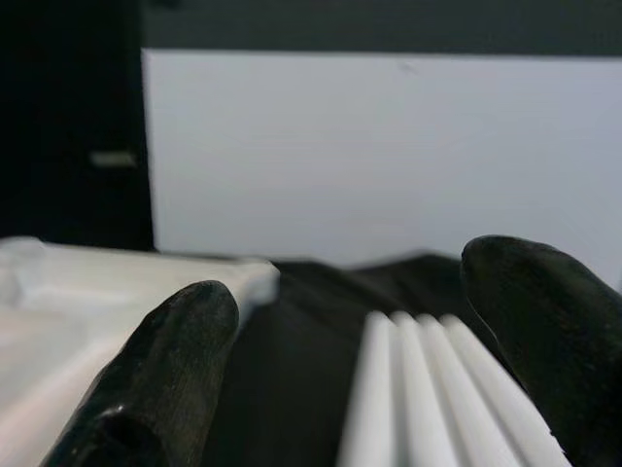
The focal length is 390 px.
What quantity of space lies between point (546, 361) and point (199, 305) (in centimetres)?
6.8

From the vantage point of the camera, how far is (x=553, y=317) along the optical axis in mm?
68

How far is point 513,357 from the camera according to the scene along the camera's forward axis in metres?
0.082

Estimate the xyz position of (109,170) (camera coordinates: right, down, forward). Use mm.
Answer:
(-427, -122, 822)

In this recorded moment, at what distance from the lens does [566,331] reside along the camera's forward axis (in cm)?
6.5

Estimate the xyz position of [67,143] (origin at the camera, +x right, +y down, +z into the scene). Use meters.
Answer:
(-0.520, -0.181, 0.828)

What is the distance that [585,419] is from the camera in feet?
0.206

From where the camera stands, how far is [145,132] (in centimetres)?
66.9

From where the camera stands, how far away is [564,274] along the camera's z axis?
7.1cm

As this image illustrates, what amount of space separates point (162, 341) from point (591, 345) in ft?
0.233

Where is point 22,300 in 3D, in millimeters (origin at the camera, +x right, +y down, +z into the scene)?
(-301, 74, 405)

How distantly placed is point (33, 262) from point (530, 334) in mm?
548

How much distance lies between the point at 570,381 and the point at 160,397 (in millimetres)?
67

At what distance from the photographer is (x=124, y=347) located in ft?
0.227

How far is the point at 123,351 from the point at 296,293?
0.487 metres

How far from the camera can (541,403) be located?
73mm

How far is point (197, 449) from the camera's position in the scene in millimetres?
71

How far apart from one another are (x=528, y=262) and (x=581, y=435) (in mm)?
30
